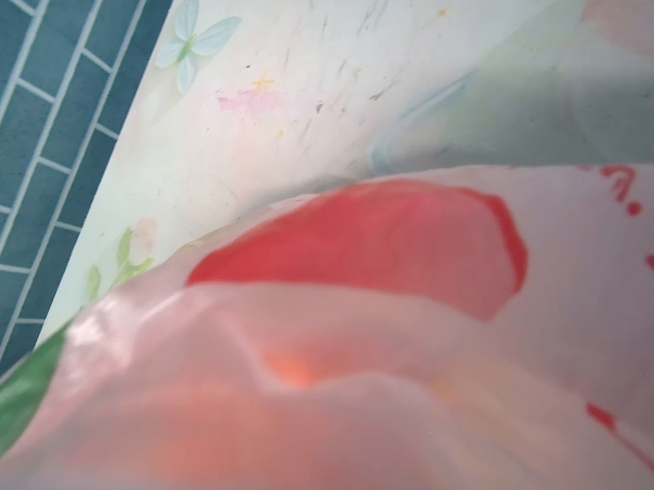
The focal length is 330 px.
Of the spot at pixel (566, 36) and the bag at (369, 433), the one farther from the camera is the spot at pixel (566, 36).
From where the picture was taken, the spot at pixel (268, 72) is about 28.1 cm away.
In this image, the spot at pixel (143, 31) is behind the spot at pixel (202, 112) by roughly 7.3 cm.
